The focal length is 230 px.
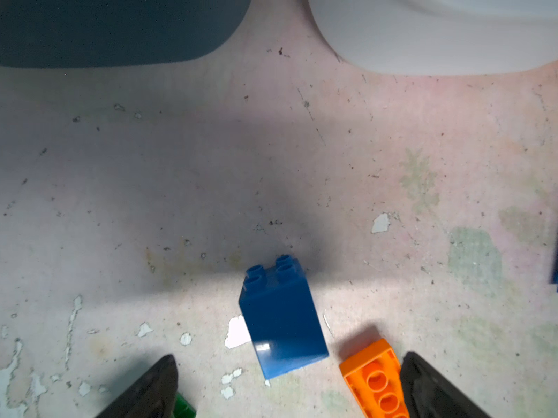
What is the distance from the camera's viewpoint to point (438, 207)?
0.132 metres

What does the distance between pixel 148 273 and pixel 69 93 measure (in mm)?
89

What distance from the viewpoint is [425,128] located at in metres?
0.127

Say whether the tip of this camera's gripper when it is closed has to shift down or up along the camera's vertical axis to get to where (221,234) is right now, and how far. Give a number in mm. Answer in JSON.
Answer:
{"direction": "up", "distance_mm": 44}

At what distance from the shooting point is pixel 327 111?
0.408 feet

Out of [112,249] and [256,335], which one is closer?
[256,335]

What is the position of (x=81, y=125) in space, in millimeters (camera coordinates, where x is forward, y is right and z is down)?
(120, -95, -37)

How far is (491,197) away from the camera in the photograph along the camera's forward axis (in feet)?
0.437

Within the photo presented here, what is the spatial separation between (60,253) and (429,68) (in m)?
0.208

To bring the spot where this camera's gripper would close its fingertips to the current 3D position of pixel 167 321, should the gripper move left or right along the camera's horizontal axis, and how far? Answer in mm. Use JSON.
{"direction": "left", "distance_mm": 65}

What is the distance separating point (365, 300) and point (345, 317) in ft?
0.050

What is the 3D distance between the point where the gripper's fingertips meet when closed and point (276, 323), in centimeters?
1.5

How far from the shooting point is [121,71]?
4.66 inches

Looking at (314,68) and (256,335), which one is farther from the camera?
(314,68)

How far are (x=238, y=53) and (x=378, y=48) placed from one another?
6.8 cm

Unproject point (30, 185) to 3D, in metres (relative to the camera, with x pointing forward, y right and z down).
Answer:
(0.121, -0.121, -0.010)

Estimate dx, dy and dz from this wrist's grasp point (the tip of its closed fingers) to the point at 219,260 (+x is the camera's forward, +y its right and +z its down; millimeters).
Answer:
(38, -36, -30)

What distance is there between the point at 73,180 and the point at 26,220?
0.099ft

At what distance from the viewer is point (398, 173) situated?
5.08 inches

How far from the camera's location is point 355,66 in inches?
4.82

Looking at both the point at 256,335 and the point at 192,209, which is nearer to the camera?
the point at 256,335

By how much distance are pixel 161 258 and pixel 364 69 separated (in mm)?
139

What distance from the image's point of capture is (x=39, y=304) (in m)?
0.126

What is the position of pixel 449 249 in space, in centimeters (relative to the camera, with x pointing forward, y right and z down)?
(13.5, 10.2, 2.3)

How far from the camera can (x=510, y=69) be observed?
12.5 cm
